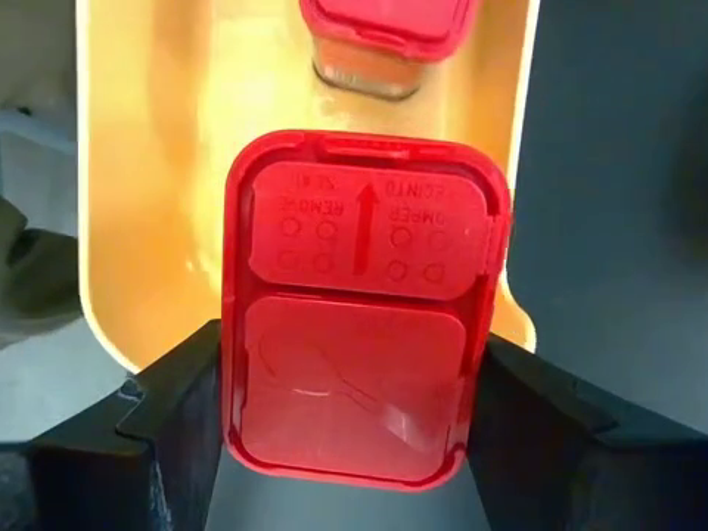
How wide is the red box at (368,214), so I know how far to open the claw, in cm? 4.7
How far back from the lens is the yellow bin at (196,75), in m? 0.207
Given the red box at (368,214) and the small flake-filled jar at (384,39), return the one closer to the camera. red box
